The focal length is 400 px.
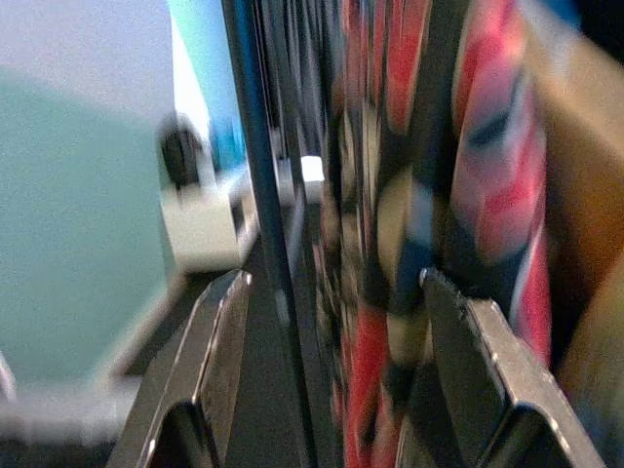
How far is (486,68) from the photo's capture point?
0.081 m

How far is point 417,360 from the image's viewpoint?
0.387ft

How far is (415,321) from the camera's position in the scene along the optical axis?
0.115 m

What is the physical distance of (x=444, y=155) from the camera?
0.312 ft

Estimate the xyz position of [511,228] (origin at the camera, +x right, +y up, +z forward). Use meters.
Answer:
(0.043, 0.001, 0.085)

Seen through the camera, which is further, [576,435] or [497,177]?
[497,177]

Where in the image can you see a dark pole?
[268, 234]

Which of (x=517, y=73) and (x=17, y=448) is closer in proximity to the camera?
(x=517, y=73)

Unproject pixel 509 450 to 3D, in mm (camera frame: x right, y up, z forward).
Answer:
(34, -37, 67)

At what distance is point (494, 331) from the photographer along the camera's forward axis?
2.92 inches

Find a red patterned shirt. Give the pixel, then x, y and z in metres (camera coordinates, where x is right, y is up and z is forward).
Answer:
[420, 195], at (0.028, 0.010, 0.103)

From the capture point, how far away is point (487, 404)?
6.9 centimetres

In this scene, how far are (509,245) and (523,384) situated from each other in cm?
3.2

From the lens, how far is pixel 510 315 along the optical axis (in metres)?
0.090

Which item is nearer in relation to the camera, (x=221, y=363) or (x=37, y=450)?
(x=221, y=363)

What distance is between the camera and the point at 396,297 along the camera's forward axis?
118 mm

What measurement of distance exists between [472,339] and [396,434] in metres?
0.070

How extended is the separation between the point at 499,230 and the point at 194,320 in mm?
68

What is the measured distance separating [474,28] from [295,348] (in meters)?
0.301
